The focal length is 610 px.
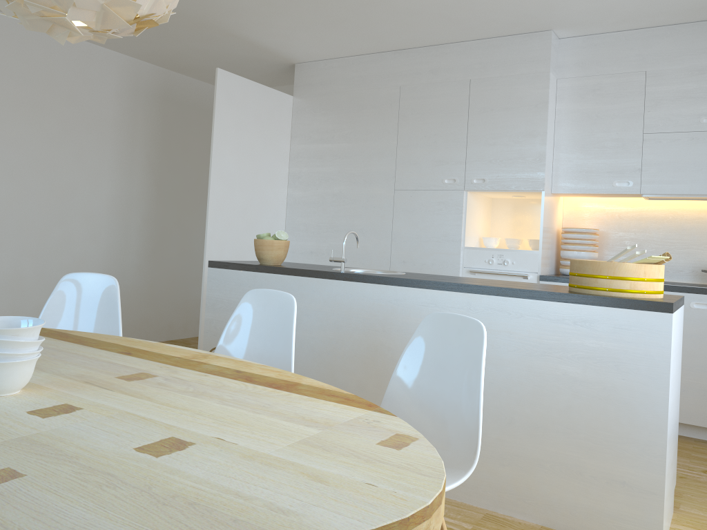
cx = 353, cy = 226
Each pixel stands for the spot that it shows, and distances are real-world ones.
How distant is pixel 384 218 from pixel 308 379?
340 cm

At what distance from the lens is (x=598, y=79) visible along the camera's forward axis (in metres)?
4.37

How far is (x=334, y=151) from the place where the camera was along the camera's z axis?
17.4ft

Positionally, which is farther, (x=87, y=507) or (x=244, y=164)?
(x=244, y=164)

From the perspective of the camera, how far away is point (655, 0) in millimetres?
3766

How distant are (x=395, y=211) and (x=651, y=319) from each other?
2.79 metres

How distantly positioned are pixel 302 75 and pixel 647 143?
2.93 meters

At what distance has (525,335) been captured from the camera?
256cm

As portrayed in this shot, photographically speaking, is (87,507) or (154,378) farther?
(154,378)

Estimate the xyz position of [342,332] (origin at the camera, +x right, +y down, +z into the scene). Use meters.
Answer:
(-0.06, 0.53, 3.04)

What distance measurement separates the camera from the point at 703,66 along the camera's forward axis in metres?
4.03

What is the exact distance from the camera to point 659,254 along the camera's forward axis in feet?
14.6

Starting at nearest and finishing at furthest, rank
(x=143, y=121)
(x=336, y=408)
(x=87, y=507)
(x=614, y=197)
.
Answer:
1. (x=87, y=507)
2. (x=336, y=408)
3. (x=614, y=197)
4. (x=143, y=121)

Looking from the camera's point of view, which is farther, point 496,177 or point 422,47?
point 422,47

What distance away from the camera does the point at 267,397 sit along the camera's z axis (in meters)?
1.45

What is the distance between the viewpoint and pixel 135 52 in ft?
18.1

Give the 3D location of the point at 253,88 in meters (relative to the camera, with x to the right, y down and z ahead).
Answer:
(-0.84, -1.15, 5.12)

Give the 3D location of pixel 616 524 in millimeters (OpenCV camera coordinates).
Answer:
(1008, 1142, 2339)

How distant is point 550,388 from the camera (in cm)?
249

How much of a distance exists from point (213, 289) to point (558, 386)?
196 centimetres

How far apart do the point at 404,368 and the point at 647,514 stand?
115 cm

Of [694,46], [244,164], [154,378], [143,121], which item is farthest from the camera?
[143,121]

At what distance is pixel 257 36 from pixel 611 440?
3.88 metres
